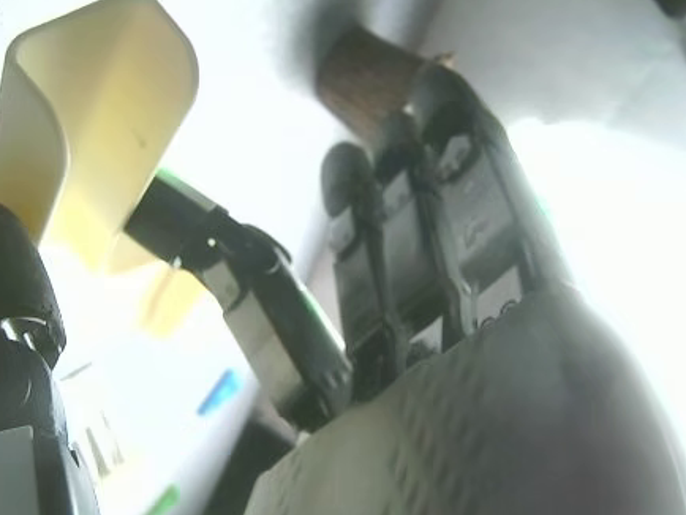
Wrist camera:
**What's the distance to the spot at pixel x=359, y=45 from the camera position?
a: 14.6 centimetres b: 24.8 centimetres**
b

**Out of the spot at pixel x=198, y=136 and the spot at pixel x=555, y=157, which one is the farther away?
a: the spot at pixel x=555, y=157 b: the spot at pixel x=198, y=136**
a

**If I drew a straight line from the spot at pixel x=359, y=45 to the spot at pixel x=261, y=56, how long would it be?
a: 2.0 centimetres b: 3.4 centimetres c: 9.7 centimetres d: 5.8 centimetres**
d

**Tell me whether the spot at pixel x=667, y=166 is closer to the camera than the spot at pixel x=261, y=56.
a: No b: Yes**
a

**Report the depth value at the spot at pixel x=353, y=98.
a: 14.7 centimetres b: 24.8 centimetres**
b

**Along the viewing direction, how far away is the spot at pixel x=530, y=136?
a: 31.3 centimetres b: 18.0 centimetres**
a

